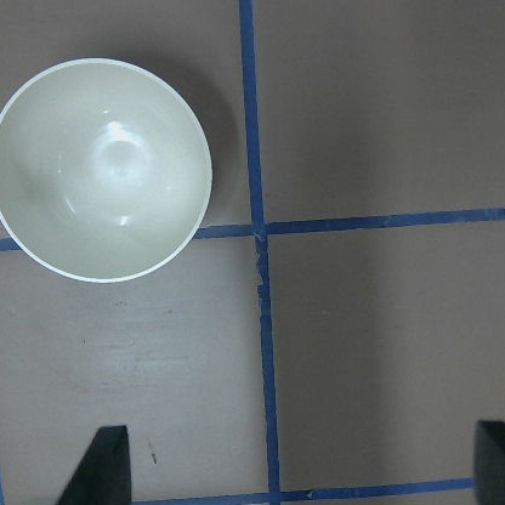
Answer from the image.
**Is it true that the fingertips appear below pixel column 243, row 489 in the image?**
no

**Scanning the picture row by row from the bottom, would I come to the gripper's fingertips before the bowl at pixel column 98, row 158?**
yes

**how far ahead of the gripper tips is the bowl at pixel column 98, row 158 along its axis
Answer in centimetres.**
29.6 cm

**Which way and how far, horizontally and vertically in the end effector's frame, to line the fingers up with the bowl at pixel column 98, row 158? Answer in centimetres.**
left: 13.8 cm; up: 8.3 cm

